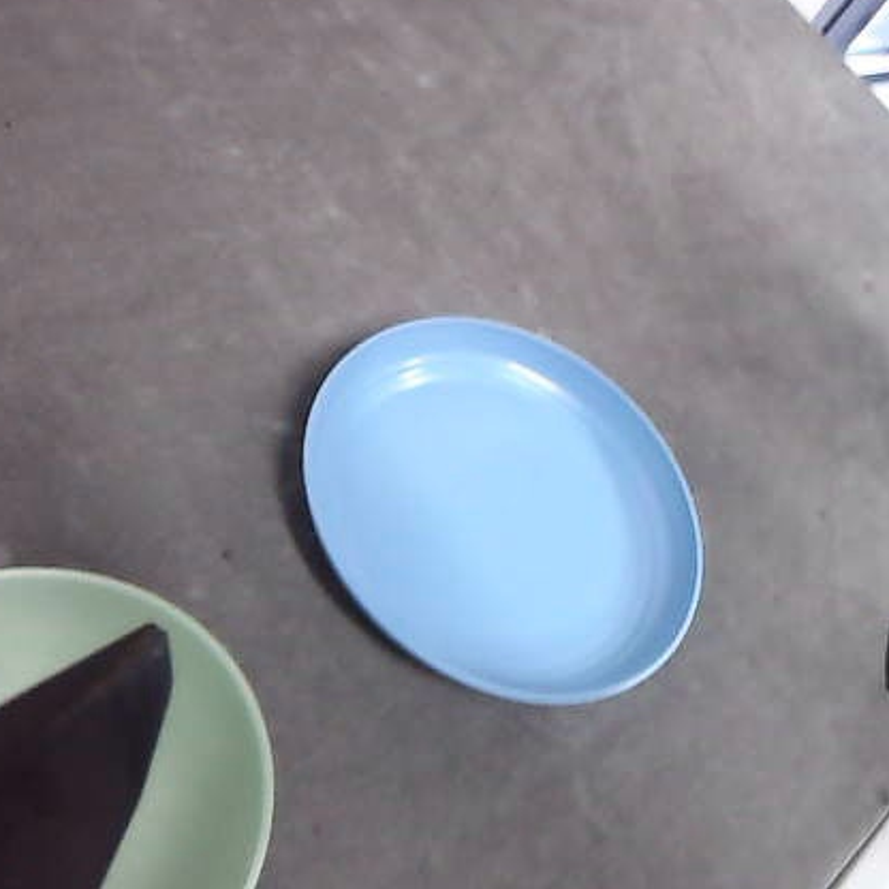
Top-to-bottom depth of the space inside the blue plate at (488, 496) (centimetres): 2
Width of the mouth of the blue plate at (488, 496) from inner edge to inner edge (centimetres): 19
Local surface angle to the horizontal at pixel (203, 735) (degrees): 52
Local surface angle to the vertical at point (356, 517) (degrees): 78
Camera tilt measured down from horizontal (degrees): 49
